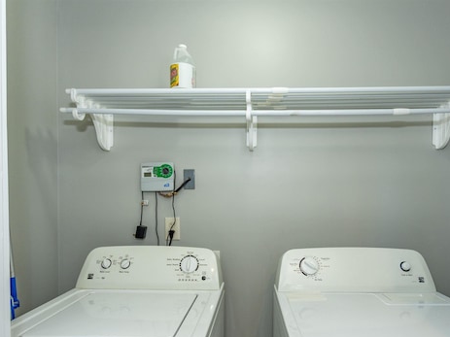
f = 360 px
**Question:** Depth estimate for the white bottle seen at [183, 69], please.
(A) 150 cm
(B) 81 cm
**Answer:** A

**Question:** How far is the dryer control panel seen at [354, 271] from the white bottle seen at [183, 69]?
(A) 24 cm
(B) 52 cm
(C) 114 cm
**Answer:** C

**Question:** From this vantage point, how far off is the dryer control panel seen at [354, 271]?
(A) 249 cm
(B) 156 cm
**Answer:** B

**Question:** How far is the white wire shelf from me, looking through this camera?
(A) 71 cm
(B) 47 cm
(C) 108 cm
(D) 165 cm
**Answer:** D

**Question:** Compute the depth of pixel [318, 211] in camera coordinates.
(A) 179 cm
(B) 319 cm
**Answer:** A

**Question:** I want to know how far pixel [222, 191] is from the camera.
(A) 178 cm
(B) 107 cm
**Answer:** A

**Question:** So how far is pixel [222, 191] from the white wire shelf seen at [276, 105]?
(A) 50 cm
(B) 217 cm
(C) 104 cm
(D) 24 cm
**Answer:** A

